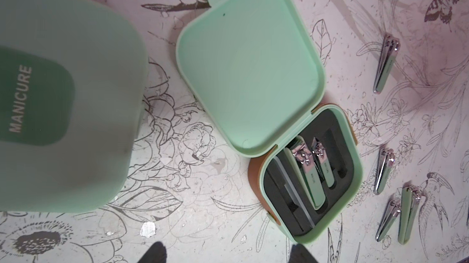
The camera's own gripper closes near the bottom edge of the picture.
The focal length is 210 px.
Aligning the claw with the lid at (249, 63) in the tool frame takes 1 in to the right and 2 in up.
The lateral shift required before the jaws line up with the rounded darker-green label is 4 in to the left.
The lateral correction needed for the mint-green case at (42, 63) is to the left.
